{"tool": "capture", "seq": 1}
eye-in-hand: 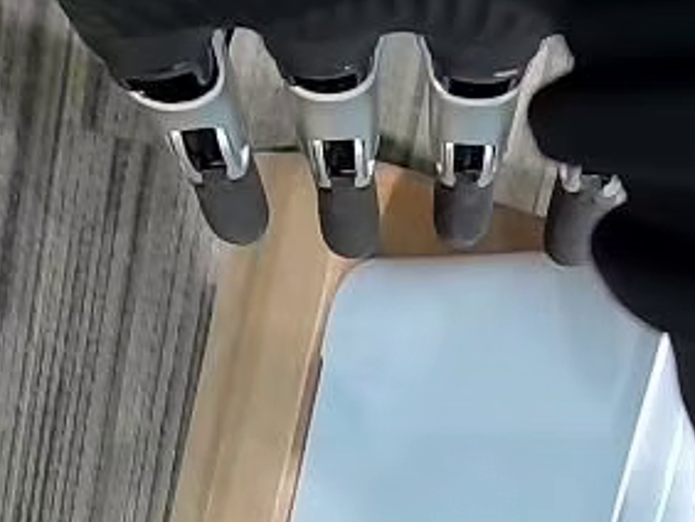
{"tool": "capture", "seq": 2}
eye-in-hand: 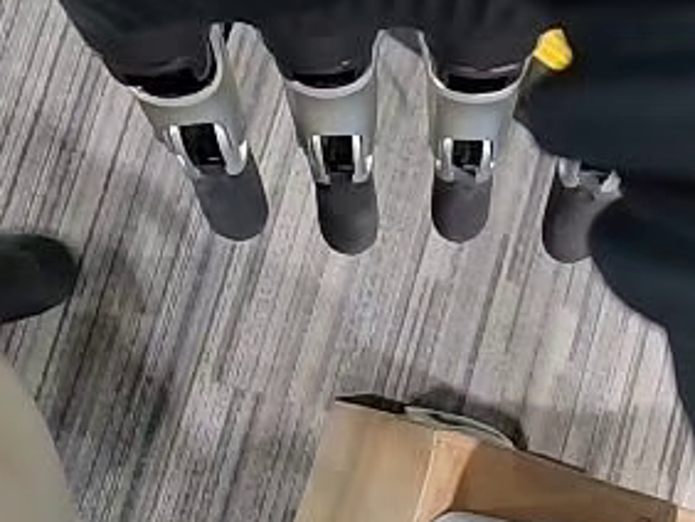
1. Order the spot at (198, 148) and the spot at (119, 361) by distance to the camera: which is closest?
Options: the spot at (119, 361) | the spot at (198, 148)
the spot at (198, 148)
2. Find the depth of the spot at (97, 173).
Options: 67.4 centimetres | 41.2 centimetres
67.4 centimetres
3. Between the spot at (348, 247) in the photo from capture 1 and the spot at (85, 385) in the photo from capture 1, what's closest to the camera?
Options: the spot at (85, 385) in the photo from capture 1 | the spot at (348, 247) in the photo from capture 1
the spot at (348, 247) in the photo from capture 1
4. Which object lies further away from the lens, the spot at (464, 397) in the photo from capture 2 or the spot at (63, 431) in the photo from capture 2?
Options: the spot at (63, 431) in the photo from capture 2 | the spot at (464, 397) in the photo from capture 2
the spot at (464, 397) in the photo from capture 2
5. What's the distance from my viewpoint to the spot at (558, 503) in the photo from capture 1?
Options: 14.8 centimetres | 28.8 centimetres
28.8 centimetres
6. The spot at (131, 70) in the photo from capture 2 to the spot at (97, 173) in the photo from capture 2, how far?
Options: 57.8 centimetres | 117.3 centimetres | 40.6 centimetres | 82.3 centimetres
57.8 centimetres
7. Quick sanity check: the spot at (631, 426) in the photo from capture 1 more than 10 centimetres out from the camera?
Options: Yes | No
Yes
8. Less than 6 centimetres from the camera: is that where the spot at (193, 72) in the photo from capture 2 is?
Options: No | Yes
No
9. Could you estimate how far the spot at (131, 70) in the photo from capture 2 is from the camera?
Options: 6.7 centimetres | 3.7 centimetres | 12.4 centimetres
12.4 centimetres
